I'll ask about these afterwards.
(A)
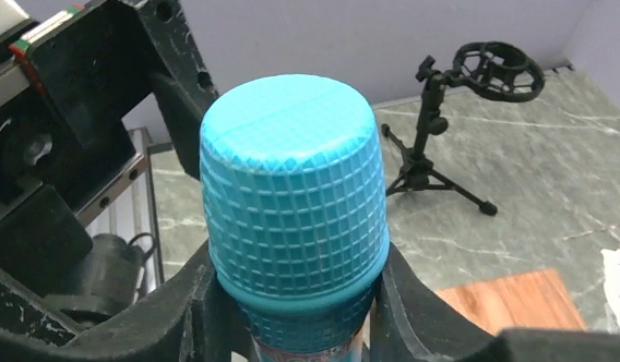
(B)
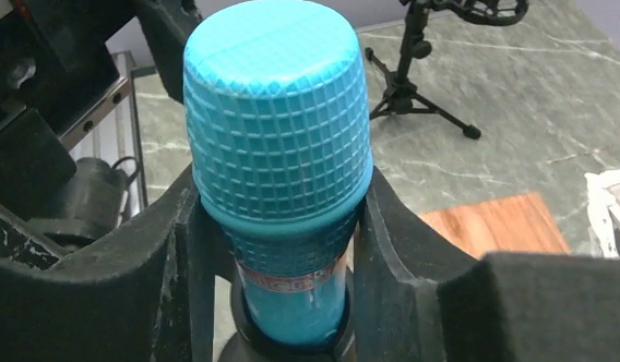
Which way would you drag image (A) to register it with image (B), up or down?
up
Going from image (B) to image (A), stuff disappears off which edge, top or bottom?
bottom
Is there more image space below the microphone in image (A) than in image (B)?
no
